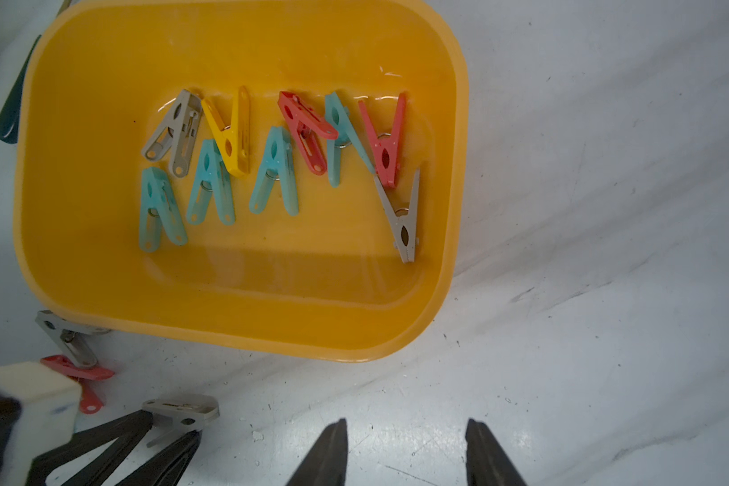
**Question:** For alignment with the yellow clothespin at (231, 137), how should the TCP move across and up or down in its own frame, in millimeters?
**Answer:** It's 117 mm to the left and 72 mm up in the gripper's frame.

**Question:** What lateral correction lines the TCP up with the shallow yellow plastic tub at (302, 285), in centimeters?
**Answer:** My estimate is 7 cm to the left.

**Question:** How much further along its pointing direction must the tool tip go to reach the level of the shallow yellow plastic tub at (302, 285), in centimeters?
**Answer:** It's 12 cm.

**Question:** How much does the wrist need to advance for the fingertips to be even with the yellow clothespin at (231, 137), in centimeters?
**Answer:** Looks like 15 cm.

